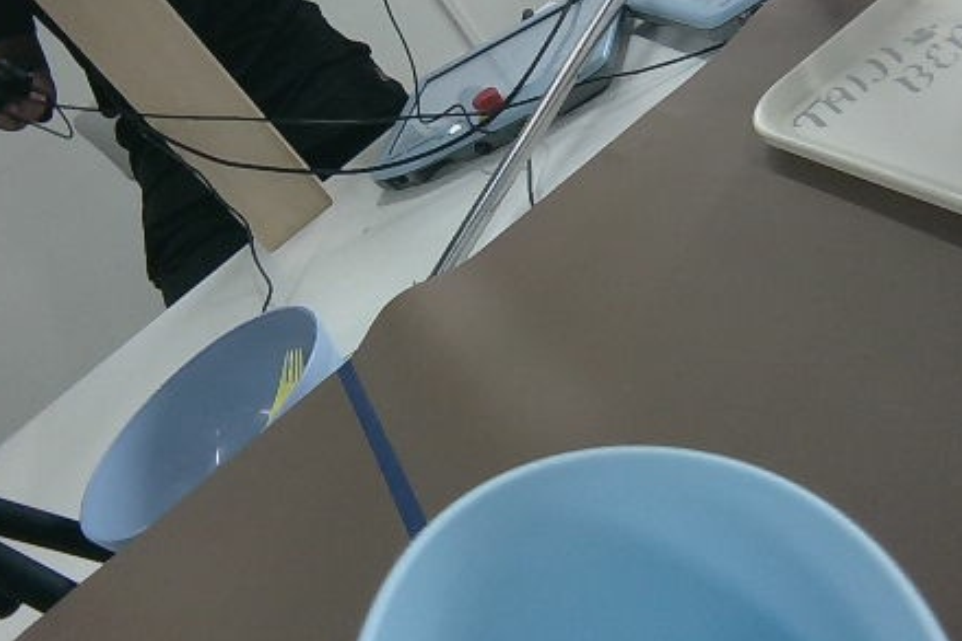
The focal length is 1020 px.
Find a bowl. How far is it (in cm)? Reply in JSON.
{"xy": [208, 408], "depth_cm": 74.0}
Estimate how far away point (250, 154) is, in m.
1.096
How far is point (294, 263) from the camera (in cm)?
106.7
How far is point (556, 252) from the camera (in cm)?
54.4
